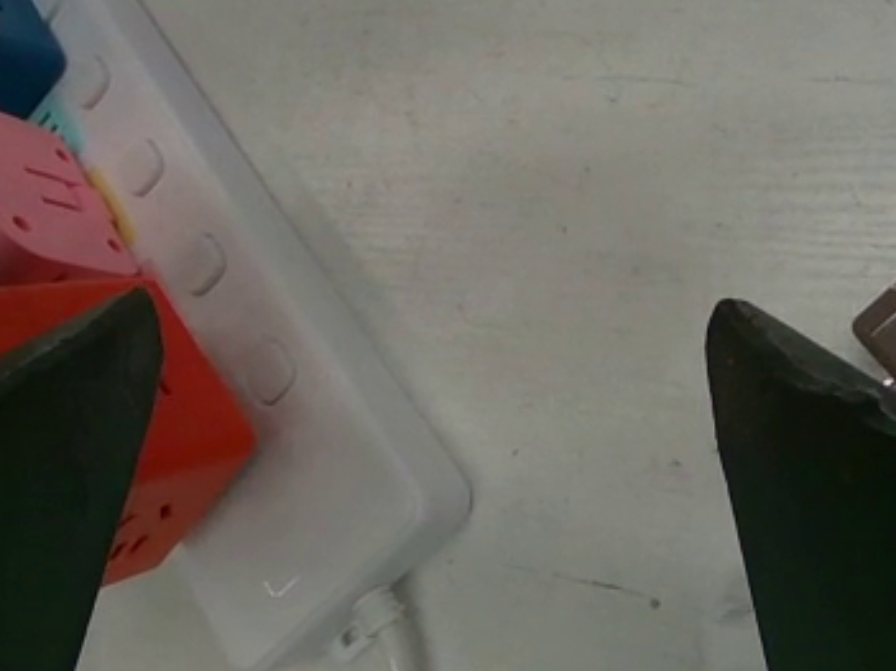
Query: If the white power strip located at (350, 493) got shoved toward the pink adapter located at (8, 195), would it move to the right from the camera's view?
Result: no
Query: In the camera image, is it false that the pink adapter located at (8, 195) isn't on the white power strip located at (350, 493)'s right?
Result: no
